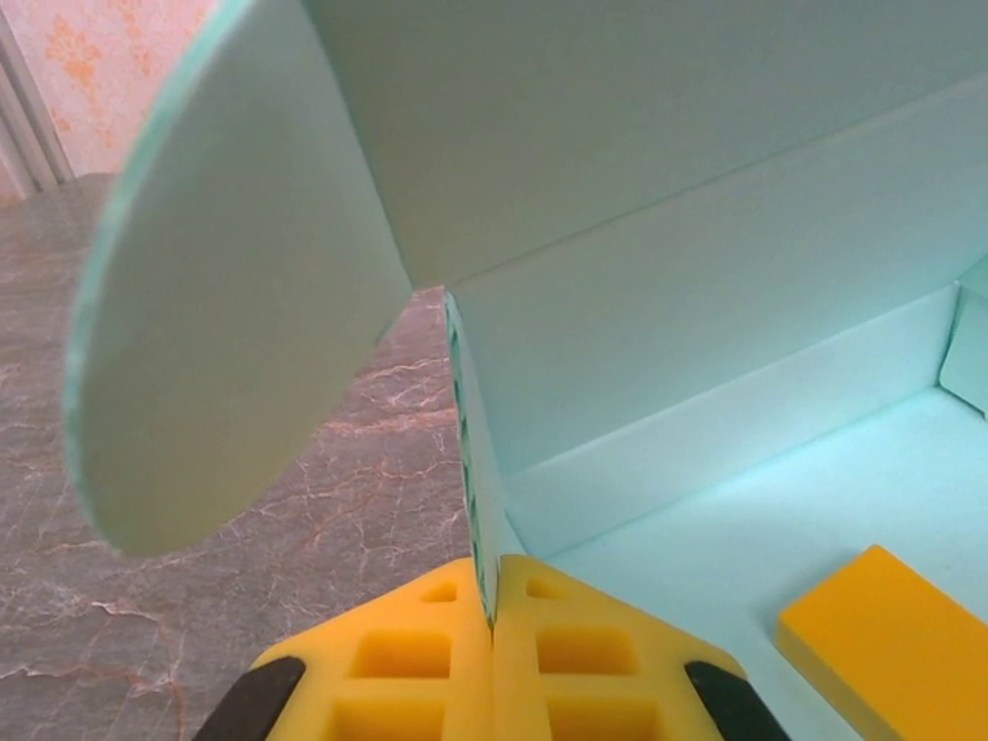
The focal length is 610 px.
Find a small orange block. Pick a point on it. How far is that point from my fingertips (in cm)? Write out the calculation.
Where the fingertips would meet: pixel (494, 596), depth: about 9.4 cm
Small orange block: pixel (883, 644), depth: about 12.7 cm
Forward = object depth - fingertip depth = 12.7 - 9.4 = 3.3 cm
Right of the fingertips: about 8.3 cm
Down from the fingertips: about 2.3 cm
Distance = sqrt(forward^2 + right^2 + down^2) = sqrt(3.3^2 + 8.3^2 + 2.3^2) = 9.2 cm
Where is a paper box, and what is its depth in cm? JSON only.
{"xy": [698, 219], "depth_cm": 10.6}
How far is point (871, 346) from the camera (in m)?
0.174
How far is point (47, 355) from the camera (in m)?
0.302
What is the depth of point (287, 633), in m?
0.170
